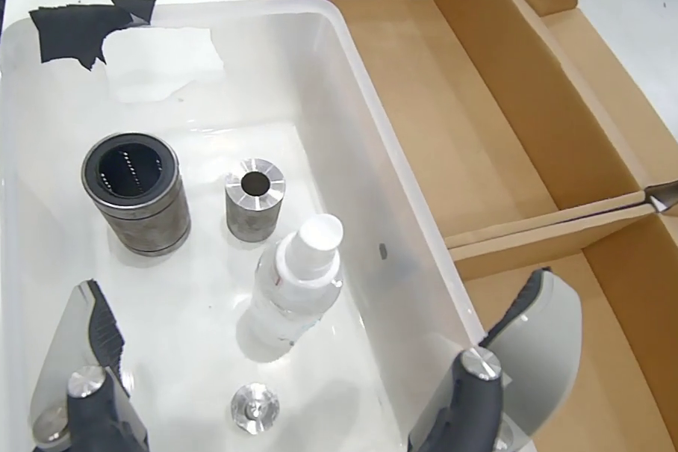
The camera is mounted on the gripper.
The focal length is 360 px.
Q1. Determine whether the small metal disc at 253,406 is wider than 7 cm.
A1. no

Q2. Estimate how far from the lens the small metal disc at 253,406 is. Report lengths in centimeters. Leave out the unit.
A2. 22.3

